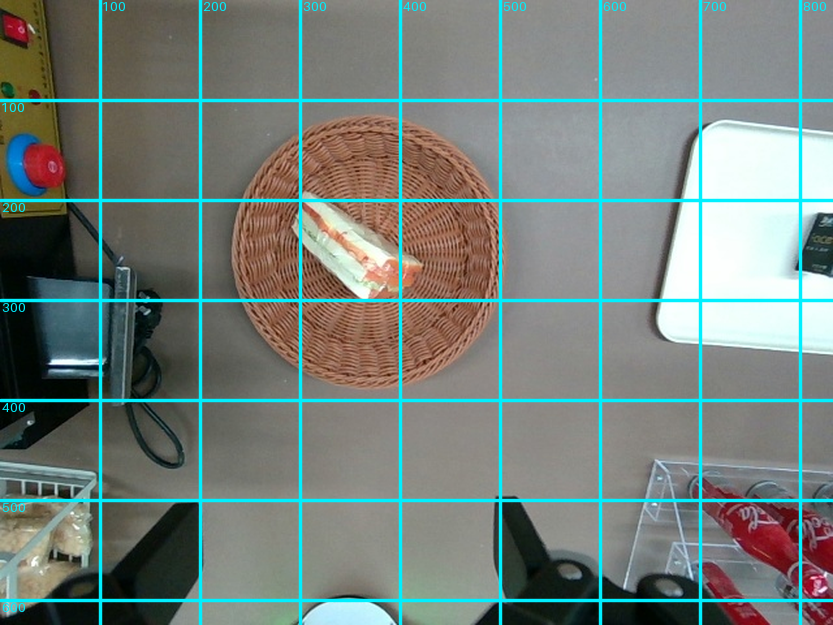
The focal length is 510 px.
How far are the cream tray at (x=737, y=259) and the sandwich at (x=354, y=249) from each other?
0.475 m
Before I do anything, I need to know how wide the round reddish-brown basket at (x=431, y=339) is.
0.293 m
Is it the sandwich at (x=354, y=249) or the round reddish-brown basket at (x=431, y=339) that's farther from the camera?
The round reddish-brown basket
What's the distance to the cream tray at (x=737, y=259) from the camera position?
0.622 m
